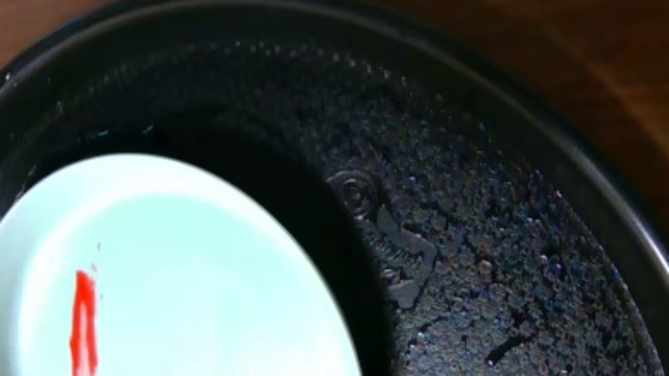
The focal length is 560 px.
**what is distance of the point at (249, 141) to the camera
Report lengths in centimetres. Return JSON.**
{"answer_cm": 21.0}

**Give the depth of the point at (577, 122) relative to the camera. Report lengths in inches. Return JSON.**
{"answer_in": 6.7}

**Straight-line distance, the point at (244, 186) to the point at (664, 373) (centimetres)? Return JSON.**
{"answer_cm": 15.3}

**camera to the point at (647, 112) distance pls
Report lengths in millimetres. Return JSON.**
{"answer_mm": 164}

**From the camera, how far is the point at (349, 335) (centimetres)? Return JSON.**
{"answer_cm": 18.0}

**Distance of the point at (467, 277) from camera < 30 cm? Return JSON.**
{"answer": true}

